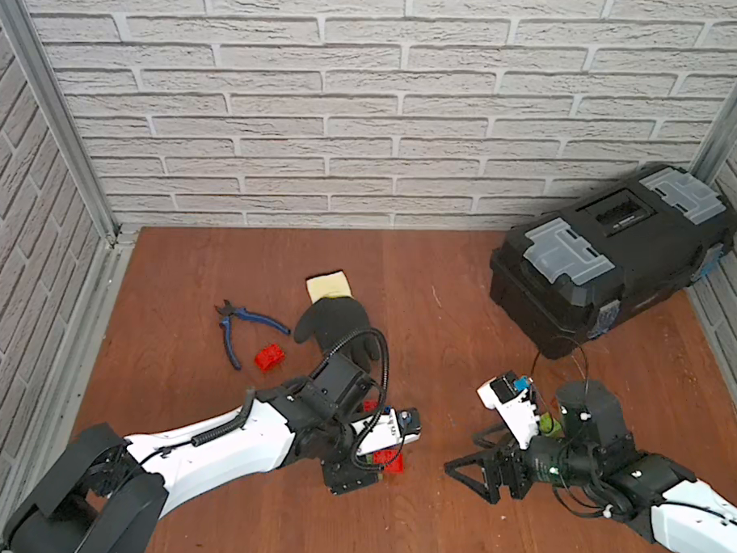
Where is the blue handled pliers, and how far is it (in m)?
(228, 313), 1.075 m
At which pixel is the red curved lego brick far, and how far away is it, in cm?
(271, 356), 101.8 cm
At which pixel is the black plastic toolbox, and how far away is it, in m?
(569, 274), 0.927 m
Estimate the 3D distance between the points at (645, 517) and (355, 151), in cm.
79.1
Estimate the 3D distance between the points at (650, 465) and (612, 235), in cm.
46.5
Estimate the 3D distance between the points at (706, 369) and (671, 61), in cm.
53.3
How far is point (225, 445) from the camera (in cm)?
54.2
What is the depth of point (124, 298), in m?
1.12
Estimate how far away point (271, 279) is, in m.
1.15
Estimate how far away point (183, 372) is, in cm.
101.6
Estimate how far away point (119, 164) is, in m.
1.15
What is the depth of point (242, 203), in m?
1.22
